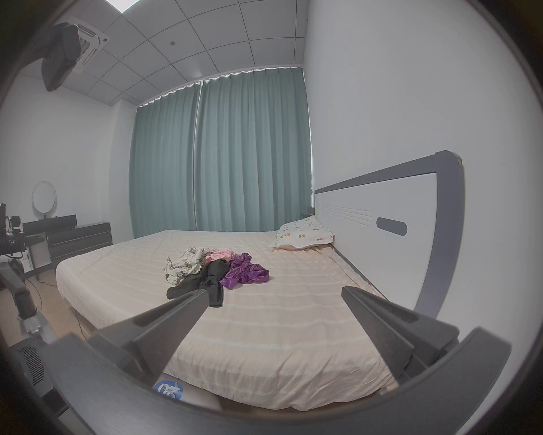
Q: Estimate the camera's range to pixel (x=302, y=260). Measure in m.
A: Depth: 0.833 m.
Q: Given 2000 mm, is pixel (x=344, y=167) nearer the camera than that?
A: yes
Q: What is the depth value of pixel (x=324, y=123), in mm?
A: 1128 mm or so.
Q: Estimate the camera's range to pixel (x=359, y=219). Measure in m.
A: Estimated at 0.610 m.
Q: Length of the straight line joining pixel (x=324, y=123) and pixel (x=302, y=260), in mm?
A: I get 1157 mm.
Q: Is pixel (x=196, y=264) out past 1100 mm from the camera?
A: no
